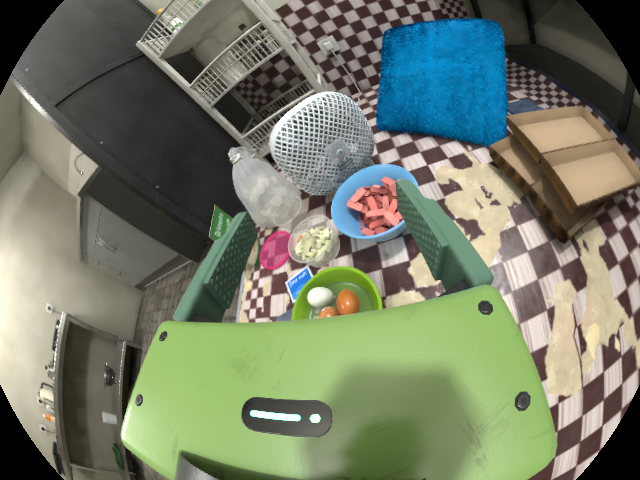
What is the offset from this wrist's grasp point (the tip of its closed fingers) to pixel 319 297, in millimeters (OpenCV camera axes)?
(-2, 136, 266)

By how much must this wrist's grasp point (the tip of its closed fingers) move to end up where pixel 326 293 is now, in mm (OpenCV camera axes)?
(12, 129, 270)

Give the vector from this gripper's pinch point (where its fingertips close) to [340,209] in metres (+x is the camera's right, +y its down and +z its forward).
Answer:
(0.045, -0.047, 0.328)

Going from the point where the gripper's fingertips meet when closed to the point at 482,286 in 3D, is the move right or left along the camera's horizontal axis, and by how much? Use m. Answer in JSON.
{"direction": "right", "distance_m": 0.041}

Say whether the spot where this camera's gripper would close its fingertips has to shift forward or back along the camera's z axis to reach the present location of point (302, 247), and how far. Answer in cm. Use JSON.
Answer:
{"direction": "forward", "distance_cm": 36.3}

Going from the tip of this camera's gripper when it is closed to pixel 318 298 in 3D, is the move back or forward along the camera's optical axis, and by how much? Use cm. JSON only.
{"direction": "forward", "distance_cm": 26.6}

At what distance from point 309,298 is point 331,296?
4.5cm

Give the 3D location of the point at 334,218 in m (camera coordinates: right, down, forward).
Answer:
(0.031, -0.045, 0.443)

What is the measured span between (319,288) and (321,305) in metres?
0.035

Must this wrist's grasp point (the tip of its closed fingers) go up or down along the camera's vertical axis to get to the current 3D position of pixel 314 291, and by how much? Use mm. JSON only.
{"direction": "down", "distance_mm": 126}

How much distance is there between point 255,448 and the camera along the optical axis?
0.025 m

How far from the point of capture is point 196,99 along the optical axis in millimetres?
583

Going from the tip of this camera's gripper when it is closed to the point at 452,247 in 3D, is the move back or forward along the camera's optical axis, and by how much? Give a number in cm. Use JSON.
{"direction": "back", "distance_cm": 7.3}

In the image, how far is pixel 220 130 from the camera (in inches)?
28.69

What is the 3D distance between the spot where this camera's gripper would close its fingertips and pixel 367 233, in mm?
321

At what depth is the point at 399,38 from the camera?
1.396ft

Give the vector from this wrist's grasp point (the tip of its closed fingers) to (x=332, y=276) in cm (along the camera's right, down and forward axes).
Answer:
(2.5, 9.9, 29.9)

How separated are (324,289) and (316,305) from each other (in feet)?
0.121

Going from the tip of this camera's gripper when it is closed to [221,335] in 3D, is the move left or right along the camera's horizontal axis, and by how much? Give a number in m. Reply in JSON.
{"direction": "left", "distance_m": 0.028}

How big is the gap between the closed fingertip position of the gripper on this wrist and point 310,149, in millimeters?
392
